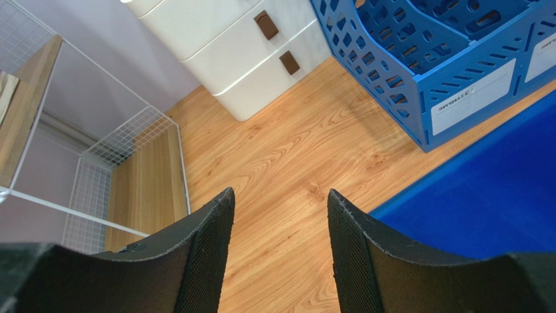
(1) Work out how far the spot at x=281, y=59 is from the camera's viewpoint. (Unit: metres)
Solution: 0.463 m
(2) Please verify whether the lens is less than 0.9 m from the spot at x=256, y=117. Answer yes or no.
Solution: yes
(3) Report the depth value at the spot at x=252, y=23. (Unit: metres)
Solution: 0.409 m
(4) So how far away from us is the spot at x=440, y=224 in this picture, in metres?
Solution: 0.290 m
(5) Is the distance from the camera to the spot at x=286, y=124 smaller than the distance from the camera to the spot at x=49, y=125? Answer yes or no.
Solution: yes
